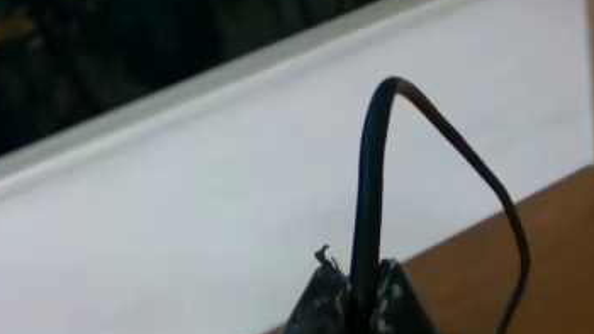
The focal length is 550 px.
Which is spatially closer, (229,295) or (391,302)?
(391,302)

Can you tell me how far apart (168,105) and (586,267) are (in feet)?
1.89

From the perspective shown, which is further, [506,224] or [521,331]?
[506,224]

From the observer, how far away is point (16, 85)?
69.5 cm

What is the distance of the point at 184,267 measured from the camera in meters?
0.70

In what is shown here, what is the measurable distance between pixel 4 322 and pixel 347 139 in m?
0.44

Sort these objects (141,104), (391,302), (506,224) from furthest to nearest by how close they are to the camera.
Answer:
(506,224)
(141,104)
(391,302)

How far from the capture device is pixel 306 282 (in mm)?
769

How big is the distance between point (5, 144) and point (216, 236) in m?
0.29

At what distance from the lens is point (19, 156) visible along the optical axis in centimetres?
63.8

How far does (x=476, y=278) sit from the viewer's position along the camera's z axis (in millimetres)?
772

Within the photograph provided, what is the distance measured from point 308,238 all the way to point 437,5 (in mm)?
340

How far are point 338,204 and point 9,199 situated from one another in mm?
373

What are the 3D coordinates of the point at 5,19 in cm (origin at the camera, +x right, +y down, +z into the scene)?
(-33.6, -17.3, 65.9)

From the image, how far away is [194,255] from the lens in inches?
27.53

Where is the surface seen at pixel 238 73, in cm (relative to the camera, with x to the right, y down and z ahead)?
(-6.6, -10.8, 63.8)

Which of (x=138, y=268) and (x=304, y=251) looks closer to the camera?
(x=138, y=268)

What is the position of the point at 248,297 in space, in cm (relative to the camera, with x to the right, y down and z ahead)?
(-6.1, 16.9, 75.2)

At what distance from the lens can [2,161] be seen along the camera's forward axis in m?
0.64

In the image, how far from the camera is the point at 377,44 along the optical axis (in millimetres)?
642

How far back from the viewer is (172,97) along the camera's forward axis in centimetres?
63.7

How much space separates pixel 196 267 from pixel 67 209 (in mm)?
167

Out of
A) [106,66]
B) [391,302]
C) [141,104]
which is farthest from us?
[106,66]
